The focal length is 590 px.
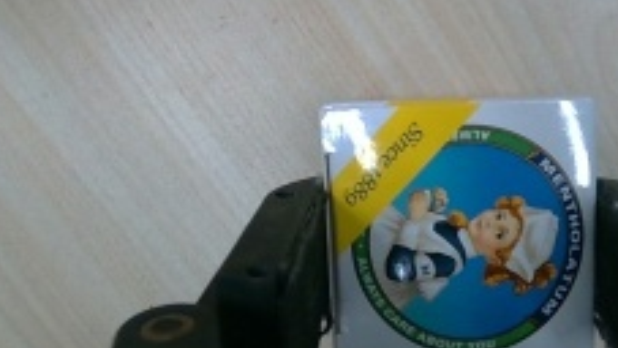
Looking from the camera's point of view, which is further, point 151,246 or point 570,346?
point 151,246

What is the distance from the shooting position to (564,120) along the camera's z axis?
90mm

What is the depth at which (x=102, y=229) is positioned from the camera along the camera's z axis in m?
0.170

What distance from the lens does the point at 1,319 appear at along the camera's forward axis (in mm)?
178

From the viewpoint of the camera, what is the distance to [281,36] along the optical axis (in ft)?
0.507

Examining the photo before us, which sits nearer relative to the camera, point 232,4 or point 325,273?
point 325,273

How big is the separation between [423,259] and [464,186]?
14 millimetres

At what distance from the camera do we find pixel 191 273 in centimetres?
16.8

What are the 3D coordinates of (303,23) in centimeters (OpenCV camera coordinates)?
(-0.1, -3.8, 15.3)

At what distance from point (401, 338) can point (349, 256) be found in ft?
0.053

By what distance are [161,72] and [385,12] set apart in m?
0.059

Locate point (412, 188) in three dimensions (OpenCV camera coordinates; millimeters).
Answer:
(17, 2, 95)

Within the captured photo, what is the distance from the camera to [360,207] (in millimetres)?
97

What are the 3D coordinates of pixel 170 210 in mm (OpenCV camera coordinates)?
(-36, 10, 166)

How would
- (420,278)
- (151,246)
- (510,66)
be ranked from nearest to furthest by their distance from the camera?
(420,278) < (510,66) < (151,246)

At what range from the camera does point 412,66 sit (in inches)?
5.92

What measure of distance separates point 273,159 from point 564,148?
0.280 ft

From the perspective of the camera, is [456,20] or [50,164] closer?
[456,20]

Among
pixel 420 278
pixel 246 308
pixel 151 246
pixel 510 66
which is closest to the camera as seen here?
pixel 246 308

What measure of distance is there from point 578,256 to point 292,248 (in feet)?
0.155

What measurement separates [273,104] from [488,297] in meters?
0.084

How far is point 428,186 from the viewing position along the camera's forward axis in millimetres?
94

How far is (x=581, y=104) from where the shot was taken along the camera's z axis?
89 millimetres
